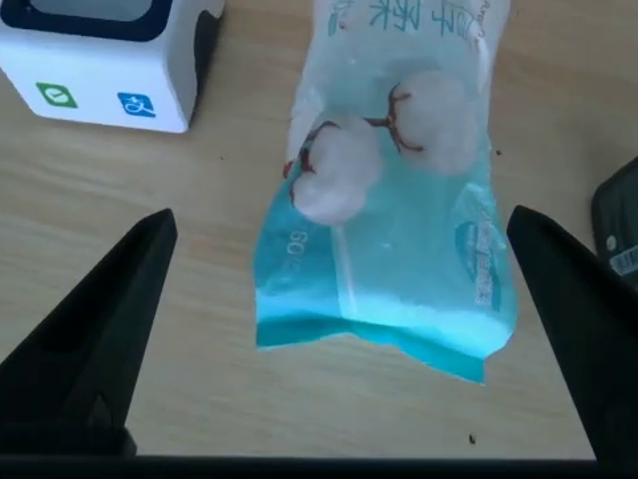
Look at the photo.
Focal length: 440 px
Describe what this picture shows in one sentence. A blue-green plastic packet printed with white cotton bolls lies on a light wood-grain surface between two black gripper fingers, with a white device at the upper left and a dark object at the right edge.
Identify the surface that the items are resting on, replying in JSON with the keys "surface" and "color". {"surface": "wood-grain tabletop", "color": "light brown"}
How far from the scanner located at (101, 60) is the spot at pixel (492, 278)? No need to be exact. 21 centimeters.
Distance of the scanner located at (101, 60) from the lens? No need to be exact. 21 centimeters.
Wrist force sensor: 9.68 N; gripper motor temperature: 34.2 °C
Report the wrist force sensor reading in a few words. 9.68 N
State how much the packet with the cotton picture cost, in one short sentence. I can't tell its price from the photo.
